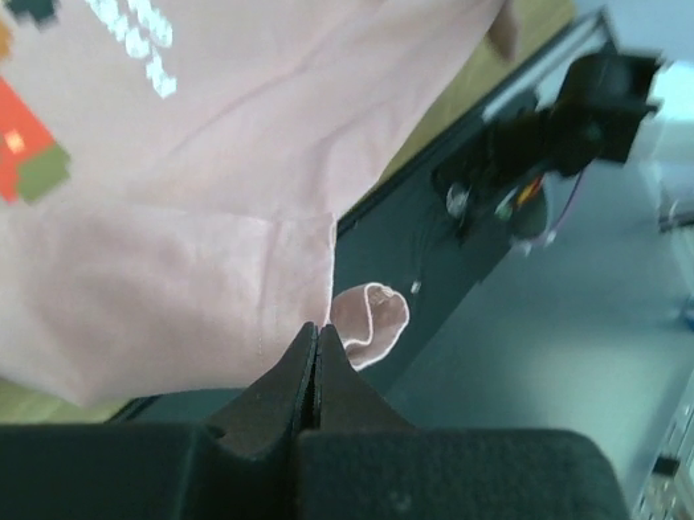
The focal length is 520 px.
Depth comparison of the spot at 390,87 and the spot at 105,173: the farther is the spot at 390,87.
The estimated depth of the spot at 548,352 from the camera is fifty-five centimetres.
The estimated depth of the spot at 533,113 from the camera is forty-seven centimetres.
